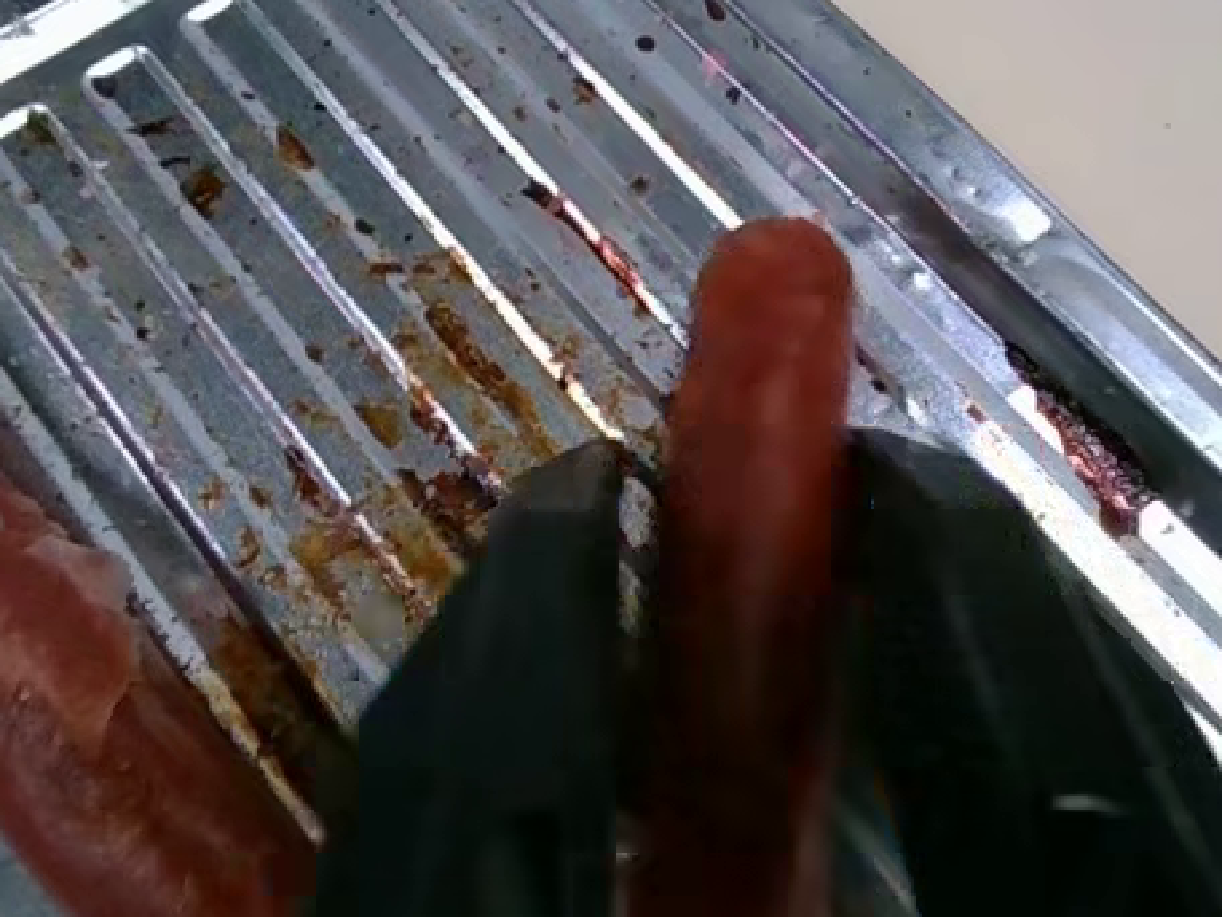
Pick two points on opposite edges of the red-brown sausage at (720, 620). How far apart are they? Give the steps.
Physical size ≈ 1.5 cm
Opposite edges: (657, 619), (834, 623)
Size in pixels = √((834 − 657)² + (623 − 619)²) = 177 px
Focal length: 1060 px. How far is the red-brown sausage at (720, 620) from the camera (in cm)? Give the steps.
Depth = focal length × physical size ÷ size in pixels = 1060 × 1.5 ÷ 177 = 9.0 cm
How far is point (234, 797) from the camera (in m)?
0.092
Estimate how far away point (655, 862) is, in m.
0.085
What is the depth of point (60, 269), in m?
0.119
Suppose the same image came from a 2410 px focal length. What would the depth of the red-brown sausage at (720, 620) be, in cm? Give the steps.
Depth = focal length × physical size ÷ size in pixels = 2410 × 1.5 ÷ 177 = 20.4 cm
